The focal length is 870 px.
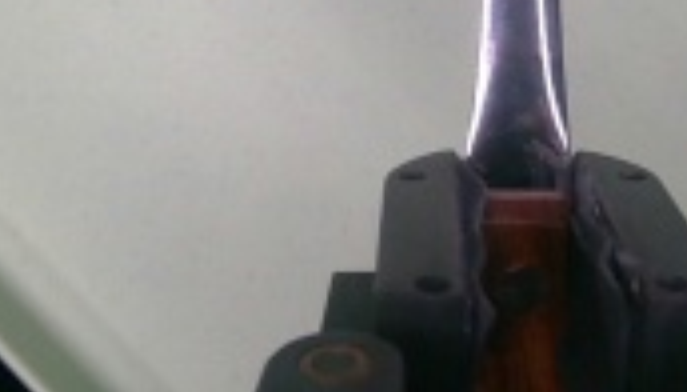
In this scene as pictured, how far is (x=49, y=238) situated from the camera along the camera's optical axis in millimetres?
206

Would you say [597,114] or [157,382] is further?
[157,382]

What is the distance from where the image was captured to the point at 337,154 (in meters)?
0.187

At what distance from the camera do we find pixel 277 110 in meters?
0.189

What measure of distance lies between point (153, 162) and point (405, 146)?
5.7cm

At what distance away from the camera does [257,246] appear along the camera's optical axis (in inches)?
7.62

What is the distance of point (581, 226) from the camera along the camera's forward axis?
93 mm

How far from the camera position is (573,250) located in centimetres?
9.3

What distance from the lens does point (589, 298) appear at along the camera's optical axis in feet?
0.285

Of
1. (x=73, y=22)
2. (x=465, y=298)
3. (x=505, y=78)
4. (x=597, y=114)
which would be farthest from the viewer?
(x=73, y=22)

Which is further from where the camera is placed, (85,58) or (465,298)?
(85,58)

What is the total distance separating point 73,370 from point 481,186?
5.17 inches

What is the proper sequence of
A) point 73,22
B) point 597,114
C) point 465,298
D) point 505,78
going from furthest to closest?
point 73,22, point 597,114, point 505,78, point 465,298

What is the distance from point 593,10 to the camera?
17.0 centimetres

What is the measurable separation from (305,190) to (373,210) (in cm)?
1.5

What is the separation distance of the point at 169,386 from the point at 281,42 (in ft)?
0.266

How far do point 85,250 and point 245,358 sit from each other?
4.4 cm

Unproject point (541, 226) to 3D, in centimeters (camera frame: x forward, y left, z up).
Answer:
(9.7, -2.3, -0.3)

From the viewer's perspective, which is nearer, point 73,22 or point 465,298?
point 465,298

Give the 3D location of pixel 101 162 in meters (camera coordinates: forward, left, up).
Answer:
(0.201, 0.053, 0.008)

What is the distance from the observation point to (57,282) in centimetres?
20.7

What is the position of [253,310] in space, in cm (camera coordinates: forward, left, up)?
(19.5, 1.9, -2.5)

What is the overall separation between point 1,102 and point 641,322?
0.557 feet
